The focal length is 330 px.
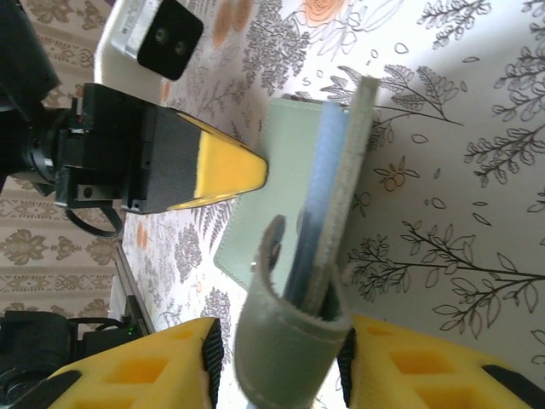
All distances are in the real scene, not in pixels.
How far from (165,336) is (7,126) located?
0.225 meters

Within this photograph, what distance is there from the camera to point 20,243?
0.594 meters

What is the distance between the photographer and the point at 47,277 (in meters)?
0.628

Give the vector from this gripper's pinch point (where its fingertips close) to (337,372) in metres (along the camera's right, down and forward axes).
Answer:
(0.025, 0.034, 0.043)

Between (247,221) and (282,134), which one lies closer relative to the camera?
(282,134)

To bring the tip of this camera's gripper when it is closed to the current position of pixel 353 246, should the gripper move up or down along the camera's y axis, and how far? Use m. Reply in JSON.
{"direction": "up", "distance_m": 0.018}

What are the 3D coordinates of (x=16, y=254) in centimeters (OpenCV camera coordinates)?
(-46.7, 9.1, 59.4)

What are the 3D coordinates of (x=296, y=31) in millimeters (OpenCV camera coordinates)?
(12, -96, 184)

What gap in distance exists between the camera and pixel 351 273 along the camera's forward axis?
134mm

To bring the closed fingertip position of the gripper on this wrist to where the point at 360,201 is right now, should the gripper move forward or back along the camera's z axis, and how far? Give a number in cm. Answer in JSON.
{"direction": "forward", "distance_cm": 4.0}

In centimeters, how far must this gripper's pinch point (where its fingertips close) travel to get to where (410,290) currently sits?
4.9

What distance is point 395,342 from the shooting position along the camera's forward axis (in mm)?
72

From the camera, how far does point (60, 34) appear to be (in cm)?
56.1

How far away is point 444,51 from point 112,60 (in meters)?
0.173

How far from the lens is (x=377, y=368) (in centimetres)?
6.2

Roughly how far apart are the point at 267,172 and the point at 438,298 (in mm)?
112

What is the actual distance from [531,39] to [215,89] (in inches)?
9.19

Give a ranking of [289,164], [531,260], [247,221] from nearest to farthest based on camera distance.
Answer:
[531,260] → [289,164] → [247,221]

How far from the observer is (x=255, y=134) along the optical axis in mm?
214

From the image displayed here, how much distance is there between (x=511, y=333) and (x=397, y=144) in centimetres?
6.8

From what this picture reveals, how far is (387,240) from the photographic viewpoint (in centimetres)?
12.1

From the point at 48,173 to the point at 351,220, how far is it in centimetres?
20.0

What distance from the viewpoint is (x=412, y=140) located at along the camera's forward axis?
0.116 metres

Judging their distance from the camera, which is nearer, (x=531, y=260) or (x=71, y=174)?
(x=531, y=260)

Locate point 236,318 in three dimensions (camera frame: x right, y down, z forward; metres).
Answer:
(-0.025, 0.074, 0.215)

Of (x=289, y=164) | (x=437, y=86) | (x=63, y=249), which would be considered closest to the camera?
(x=437, y=86)
